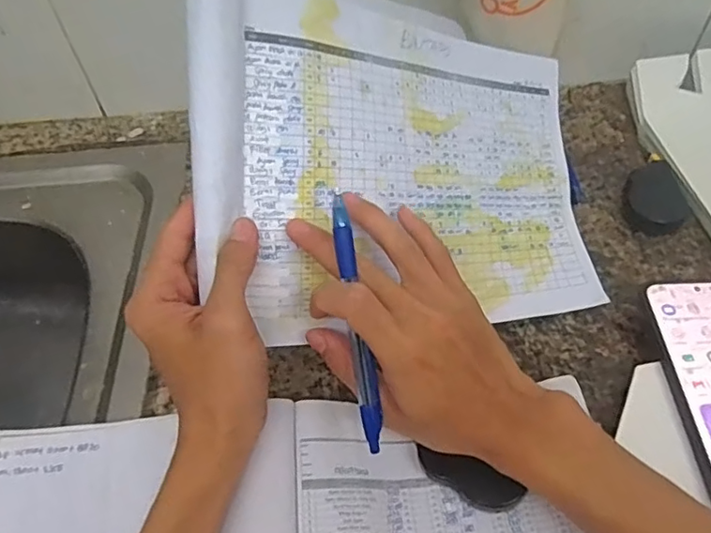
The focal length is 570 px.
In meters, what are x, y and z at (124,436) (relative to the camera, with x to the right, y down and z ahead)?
(-0.149, 0.110, 0.371)

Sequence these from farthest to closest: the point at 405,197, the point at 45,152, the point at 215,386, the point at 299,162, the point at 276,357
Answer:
the point at 45,152, the point at 276,357, the point at 405,197, the point at 299,162, the point at 215,386

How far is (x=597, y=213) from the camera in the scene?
19.43 inches

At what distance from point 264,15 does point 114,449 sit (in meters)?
0.282

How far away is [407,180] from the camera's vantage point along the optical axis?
1.259 ft

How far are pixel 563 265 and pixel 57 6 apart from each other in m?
0.490

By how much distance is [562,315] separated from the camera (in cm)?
43.6

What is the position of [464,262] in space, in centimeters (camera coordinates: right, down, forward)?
(8.0, -0.3, 41.6)

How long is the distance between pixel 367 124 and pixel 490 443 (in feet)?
0.673

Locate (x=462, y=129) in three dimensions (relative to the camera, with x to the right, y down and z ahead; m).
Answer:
(0.079, -0.101, 0.418)

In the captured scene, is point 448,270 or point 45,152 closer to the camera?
point 448,270

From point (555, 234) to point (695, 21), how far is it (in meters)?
0.264

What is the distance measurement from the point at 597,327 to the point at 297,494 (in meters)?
0.249

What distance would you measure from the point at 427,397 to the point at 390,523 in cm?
9.3

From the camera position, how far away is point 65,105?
583mm

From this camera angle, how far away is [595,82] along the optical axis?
593 mm

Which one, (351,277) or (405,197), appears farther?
(405,197)

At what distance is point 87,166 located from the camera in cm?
55.6

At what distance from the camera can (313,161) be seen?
0.341 metres

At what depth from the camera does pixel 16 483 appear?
342mm

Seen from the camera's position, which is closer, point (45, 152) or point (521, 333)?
point (521, 333)

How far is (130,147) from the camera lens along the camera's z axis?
56.5 centimetres

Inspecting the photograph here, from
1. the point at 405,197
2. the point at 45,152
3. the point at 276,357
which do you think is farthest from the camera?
the point at 45,152
